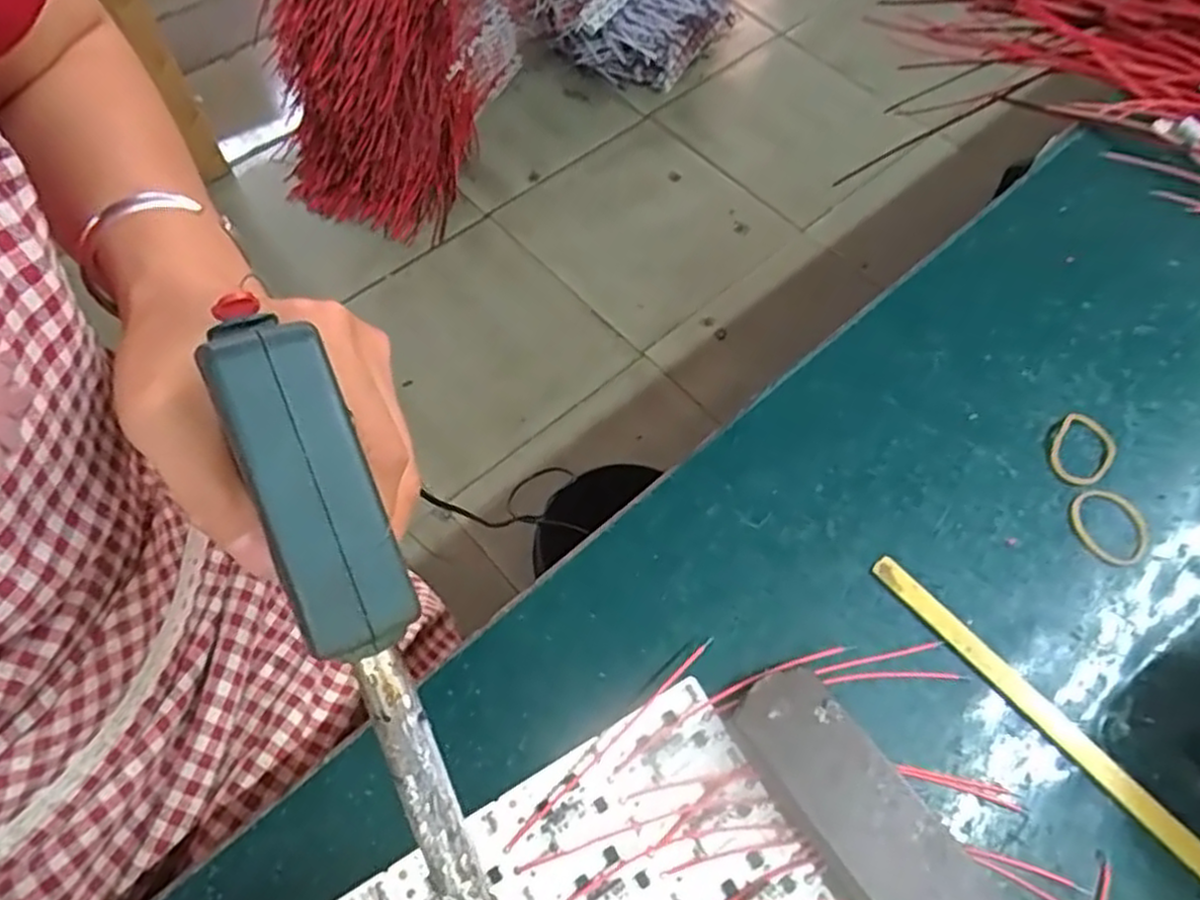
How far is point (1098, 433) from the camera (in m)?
0.308
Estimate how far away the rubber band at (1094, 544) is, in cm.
29.8
